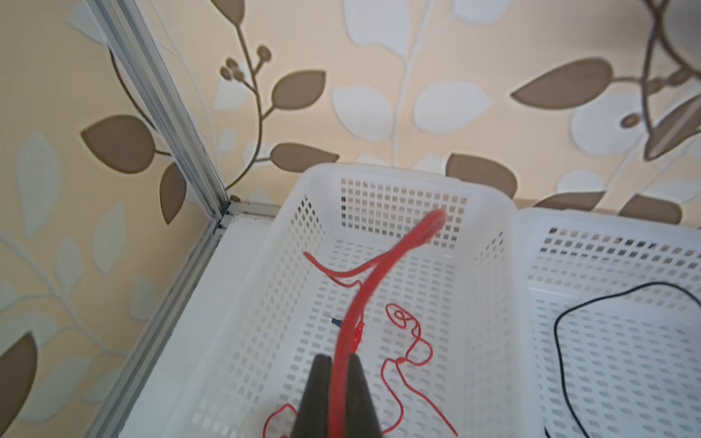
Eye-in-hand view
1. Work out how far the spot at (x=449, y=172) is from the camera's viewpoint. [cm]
approximately 40.2 centimetres
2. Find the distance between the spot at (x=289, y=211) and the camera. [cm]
approximately 35.3 centimetres
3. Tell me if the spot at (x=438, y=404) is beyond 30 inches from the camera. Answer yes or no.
no
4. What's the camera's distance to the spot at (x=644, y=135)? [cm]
approximately 32.5 centimetres
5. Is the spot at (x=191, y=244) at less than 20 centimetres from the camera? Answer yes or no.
no
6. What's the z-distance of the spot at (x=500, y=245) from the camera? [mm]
approximately 320 millimetres
